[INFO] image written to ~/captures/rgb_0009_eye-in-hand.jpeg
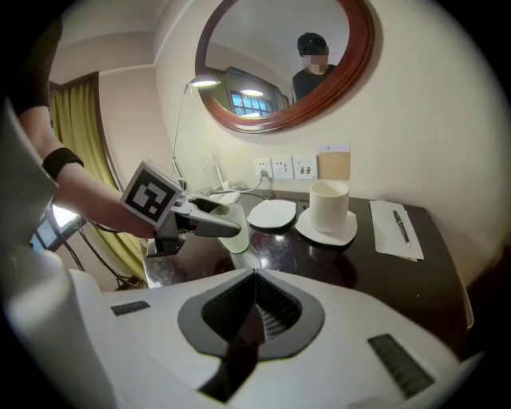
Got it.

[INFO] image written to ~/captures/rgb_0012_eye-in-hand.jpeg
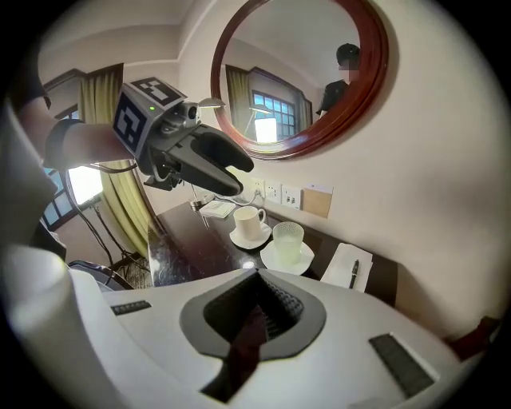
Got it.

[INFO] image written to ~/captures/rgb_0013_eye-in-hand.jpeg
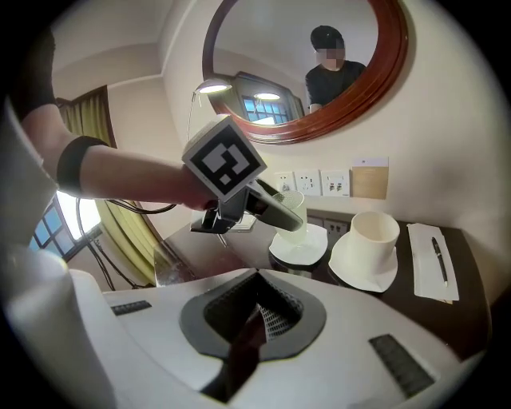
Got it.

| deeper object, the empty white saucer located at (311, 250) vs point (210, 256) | Point (210, 256). |
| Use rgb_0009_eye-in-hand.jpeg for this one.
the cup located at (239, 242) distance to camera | 9.4 in. |
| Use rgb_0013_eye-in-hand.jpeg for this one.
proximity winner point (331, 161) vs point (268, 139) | Point (331, 161). |
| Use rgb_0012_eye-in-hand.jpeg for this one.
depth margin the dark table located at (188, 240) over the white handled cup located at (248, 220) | 3.2 in. |
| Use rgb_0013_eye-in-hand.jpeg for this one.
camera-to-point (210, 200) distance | 6.5 in. |
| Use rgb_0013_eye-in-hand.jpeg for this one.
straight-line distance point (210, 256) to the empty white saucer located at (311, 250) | 12.0 in. |
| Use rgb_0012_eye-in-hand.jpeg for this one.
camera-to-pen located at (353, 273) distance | 9.6 in. |
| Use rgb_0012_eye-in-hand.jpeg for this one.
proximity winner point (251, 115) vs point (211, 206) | Point (251, 115). |
